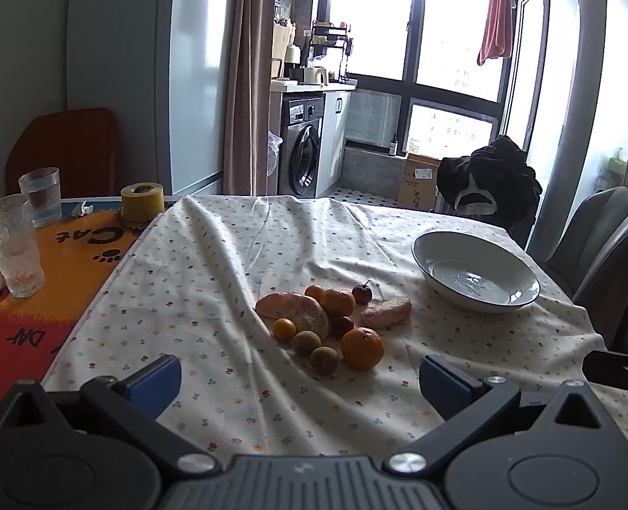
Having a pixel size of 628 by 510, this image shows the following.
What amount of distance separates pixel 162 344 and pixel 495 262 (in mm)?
499

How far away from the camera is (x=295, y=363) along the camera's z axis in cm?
33.6

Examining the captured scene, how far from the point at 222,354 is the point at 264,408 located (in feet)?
0.256

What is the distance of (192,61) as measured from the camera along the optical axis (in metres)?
0.994

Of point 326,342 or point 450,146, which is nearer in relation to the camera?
point 326,342

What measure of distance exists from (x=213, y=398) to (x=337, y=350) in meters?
0.137

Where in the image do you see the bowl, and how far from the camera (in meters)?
(476, 271), 0.536 meters

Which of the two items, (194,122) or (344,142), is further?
(344,142)

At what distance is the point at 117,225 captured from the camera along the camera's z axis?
0.562 m

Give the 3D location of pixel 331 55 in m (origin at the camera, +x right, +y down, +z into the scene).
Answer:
(0.153, -1.652, 2.663)

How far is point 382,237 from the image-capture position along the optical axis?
614 millimetres

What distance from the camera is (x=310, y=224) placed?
601mm

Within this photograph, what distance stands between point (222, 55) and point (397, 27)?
80.03 inches

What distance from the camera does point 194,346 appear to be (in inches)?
13.61

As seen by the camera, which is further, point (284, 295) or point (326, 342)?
point (284, 295)

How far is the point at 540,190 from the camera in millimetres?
1287

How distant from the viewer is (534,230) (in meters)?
1.361

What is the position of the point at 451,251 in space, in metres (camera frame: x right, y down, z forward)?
(0.223, -0.008, 0.557)
